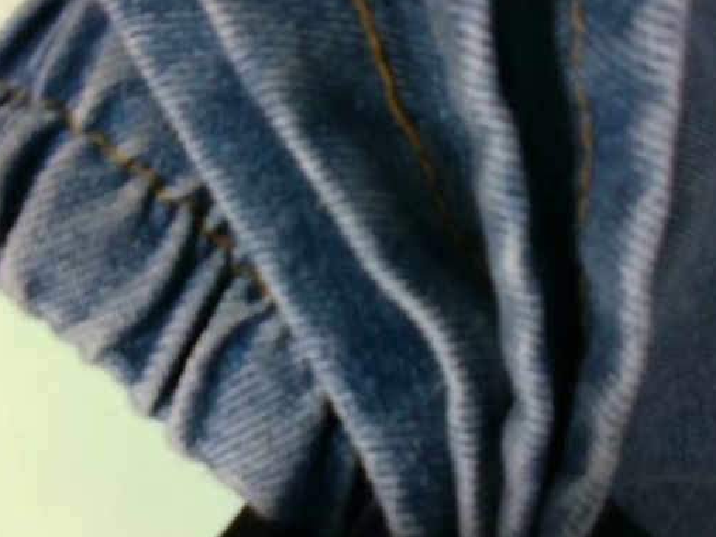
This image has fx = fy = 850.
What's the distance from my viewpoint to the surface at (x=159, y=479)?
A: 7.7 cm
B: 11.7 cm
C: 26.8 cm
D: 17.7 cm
C: 26.8 cm
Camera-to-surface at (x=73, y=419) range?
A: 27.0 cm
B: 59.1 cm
A: 27.0 cm
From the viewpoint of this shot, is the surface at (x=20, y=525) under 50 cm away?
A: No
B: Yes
B: Yes
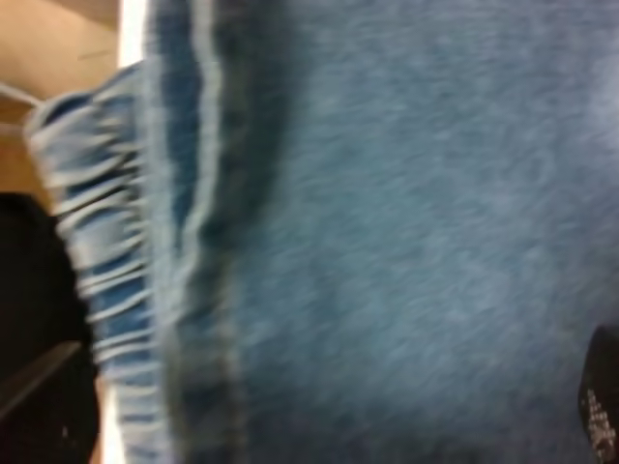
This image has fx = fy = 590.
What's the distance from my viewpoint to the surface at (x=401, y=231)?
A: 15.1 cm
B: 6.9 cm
A: 15.1 cm
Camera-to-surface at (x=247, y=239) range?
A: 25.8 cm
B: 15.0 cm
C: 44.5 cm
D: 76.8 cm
B: 15.0 cm
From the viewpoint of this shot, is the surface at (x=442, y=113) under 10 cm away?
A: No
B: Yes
A: No
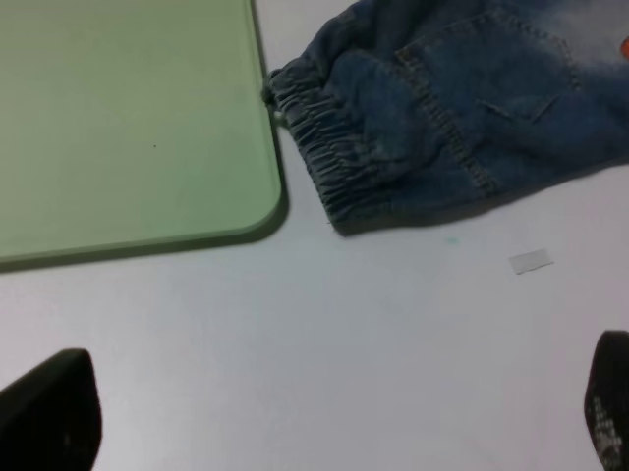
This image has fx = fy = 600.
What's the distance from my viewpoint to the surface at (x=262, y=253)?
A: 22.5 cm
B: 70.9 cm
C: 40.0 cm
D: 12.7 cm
C: 40.0 cm
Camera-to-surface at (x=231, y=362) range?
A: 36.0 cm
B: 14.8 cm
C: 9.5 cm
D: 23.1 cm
A: 36.0 cm
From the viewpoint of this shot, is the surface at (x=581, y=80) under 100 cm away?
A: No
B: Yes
B: Yes
